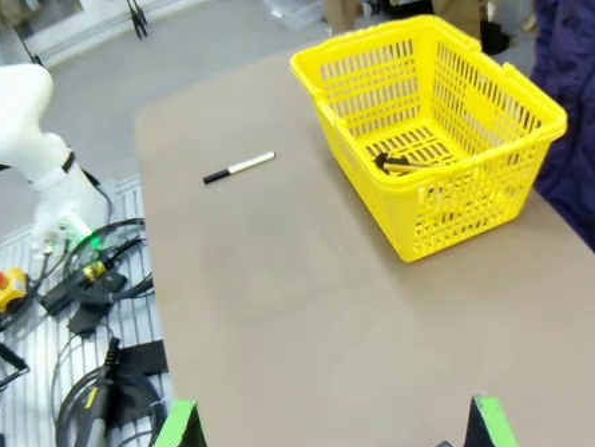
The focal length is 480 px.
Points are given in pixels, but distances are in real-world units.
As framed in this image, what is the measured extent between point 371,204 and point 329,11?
7.065ft

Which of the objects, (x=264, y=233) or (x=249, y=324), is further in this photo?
(x=264, y=233)

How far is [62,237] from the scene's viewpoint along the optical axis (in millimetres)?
986

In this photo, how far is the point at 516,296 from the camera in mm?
575

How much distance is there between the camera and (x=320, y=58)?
72.5cm

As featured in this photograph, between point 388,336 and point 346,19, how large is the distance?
7.707 ft

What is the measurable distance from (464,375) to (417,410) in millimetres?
70

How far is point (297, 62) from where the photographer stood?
2.307 ft

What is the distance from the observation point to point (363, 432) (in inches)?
19.84

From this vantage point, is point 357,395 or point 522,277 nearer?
point 357,395

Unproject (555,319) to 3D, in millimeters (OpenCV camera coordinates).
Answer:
(324, 117, 541)

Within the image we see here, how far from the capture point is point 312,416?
530 millimetres

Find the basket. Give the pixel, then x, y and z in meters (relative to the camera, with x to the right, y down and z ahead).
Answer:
(461,214), at (0.206, -0.013, 0.585)

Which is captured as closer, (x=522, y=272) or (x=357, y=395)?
(x=357, y=395)

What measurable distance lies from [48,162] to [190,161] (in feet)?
0.975

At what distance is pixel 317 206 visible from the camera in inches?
29.84

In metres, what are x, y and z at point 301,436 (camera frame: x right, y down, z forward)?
(0.002, 0.243, 0.516)

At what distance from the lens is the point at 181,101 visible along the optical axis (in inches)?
42.69
